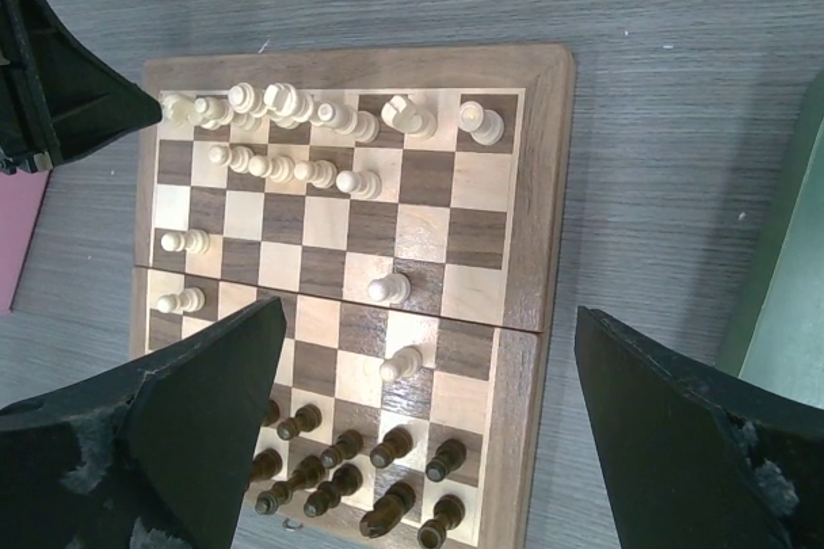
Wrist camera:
Operator: Moving the pink tray at <22, 191> which way, right or left, would make it less off-centre in the picture?
Robot: right
Operator: When laying out callouts, which side of the dark pawn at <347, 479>, left or right, is farther from the gripper?
Robot: left
